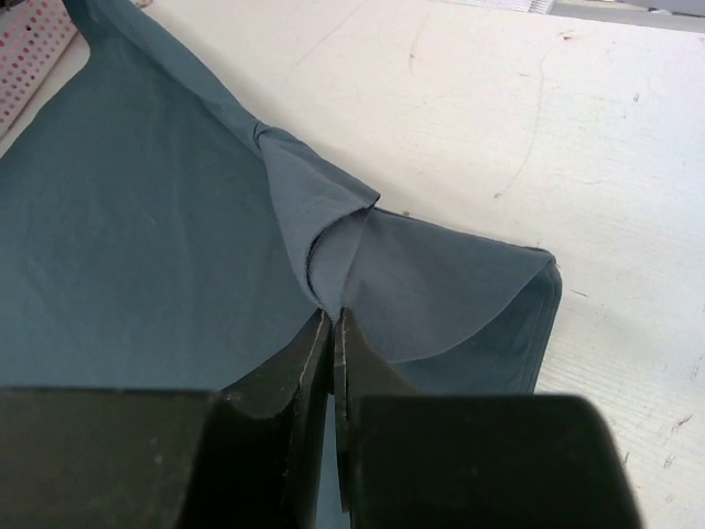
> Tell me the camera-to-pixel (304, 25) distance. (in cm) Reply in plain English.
Its depth is about 45.8 centimeters.
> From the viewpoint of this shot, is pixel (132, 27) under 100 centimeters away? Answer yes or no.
yes
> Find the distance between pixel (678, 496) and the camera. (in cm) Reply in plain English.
That's 25.5 centimeters.
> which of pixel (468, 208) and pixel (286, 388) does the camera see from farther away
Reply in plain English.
Pixel (468, 208) is more distant.
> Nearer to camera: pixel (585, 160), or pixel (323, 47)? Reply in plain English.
Pixel (585, 160), it seems.
